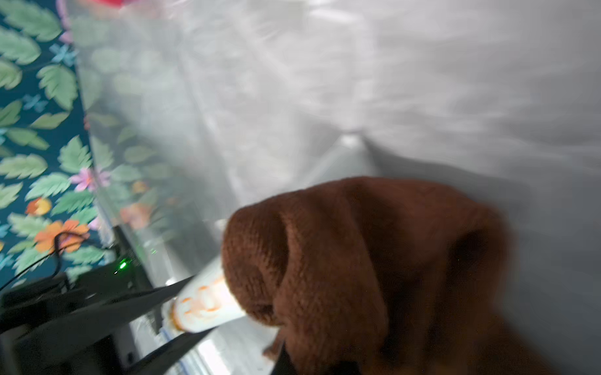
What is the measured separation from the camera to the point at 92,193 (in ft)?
1.90

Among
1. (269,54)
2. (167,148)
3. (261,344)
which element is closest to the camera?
(269,54)

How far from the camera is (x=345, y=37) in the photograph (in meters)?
0.07

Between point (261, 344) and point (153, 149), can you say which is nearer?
point (261, 344)

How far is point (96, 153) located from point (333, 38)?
0.53m

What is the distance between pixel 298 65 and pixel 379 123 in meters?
0.04

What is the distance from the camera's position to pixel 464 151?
60 mm

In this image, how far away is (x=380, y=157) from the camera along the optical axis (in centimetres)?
7.5

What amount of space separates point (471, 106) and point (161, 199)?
0.26 metres

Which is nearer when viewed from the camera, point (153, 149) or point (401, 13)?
point (401, 13)

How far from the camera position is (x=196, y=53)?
0.446 feet

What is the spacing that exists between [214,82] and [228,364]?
0.22m

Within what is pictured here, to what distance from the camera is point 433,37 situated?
59mm

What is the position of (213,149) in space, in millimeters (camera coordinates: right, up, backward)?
(-57, 23, -146)

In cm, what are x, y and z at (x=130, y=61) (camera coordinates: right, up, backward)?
(-16.4, 11.3, -21.3)

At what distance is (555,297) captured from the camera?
0.06 m

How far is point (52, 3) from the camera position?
42.1 cm

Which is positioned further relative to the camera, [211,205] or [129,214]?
[129,214]

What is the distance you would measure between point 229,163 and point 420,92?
0.11 metres

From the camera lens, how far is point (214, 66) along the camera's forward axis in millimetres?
126

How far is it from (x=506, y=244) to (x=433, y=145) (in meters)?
0.03

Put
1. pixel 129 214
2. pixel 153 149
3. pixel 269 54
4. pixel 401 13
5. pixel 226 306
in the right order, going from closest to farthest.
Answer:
pixel 401 13 → pixel 269 54 → pixel 226 306 → pixel 153 149 → pixel 129 214

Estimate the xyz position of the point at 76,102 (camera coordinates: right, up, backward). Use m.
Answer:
(-0.490, 0.174, -0.493)
